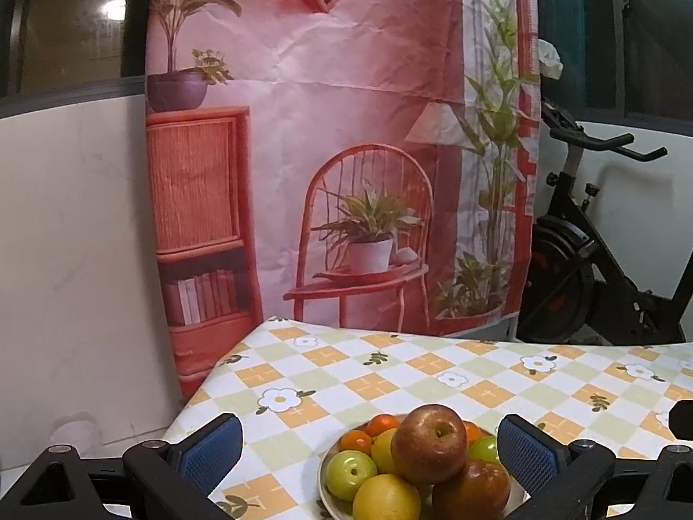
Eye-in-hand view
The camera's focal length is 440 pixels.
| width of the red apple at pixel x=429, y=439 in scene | 6.1cm |
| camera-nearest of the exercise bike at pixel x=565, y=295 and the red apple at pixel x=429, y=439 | the red apple |
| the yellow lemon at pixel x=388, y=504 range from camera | 31.3cm |
